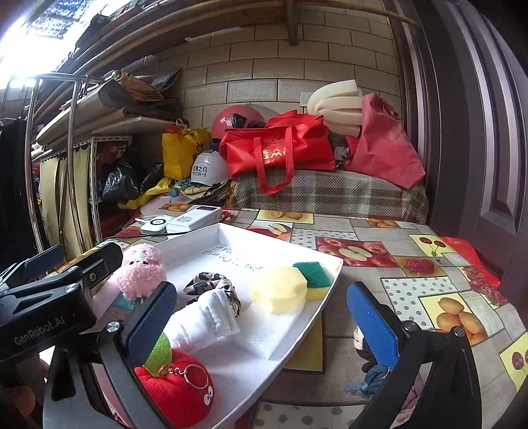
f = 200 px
1. How wide does the hand have to open to take the pale yellow sponge at (277, 288) in millimeters? A rough figure will do. Tell me briefly.
To grasp the pale yellow sponge at (277, 288), the gripper must open about 59mm.
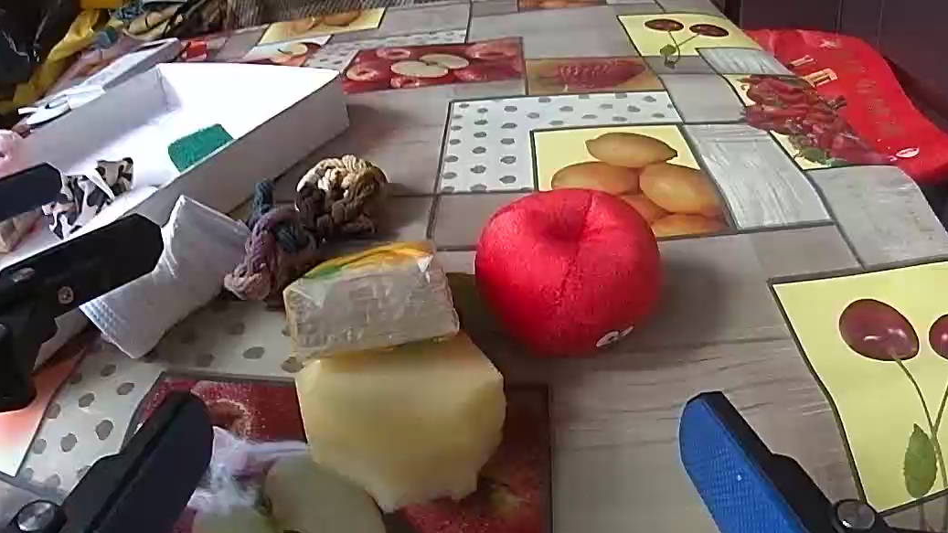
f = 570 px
2. How wide does the hand have to open to take the red puffy ball at (566, 261) in millimeters? A rough figure will do. Tell me briefly.
To grasp the red puffy ball at (566, 261), the gripper must open about 63mm.
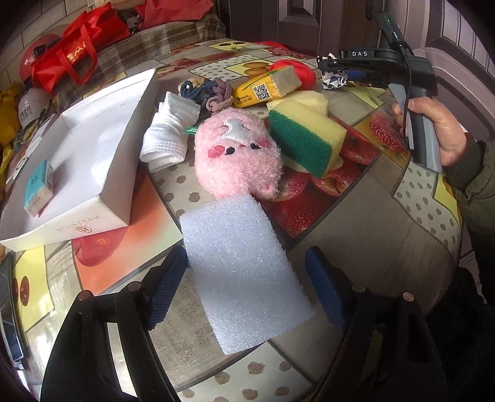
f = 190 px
3. How wide does the hand have to open to take the pink plush toy in millimeters? A rough figure will do. Tell me briefly.
To grasp the pink plush toy, the gripper must open about 58mm.
